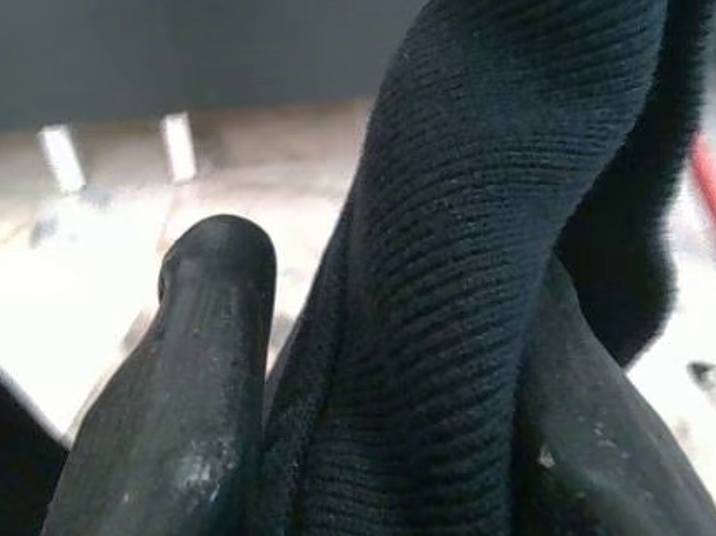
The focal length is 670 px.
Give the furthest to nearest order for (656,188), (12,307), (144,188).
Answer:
1. (144,188)
2. (12,307)
3. (656,188)

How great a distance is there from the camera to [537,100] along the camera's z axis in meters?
0.064

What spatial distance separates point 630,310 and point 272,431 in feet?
0.182

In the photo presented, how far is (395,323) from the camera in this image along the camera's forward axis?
62mm

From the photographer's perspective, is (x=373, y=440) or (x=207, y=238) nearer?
(x=373, y=440)

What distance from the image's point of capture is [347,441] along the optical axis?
0.064m

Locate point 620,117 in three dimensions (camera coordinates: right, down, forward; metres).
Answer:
(0.026, -0.015, 0.067)

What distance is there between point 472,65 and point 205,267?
0.121ft

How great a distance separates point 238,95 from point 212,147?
0.903 feet

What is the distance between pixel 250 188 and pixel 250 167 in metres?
0.050

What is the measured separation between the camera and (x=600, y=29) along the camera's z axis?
0.205 ft

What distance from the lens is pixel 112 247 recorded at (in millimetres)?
973

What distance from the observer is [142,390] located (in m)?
0.061

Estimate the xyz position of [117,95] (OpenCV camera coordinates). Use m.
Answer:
(-0.309, -0.221, 0.821)

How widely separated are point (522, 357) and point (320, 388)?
2.0cm

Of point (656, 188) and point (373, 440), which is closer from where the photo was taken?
point (373, 440)

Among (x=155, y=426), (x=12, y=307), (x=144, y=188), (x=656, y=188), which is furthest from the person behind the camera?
(x=144, y=188)

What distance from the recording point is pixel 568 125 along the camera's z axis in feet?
0.213

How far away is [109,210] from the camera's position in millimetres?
1016

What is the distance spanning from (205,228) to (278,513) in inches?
1.56

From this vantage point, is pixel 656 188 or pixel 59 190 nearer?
pixel 656 188

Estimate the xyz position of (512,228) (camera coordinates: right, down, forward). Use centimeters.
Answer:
(1.4, -0.4, 6.2)

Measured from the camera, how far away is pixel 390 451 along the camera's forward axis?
0.061 meters
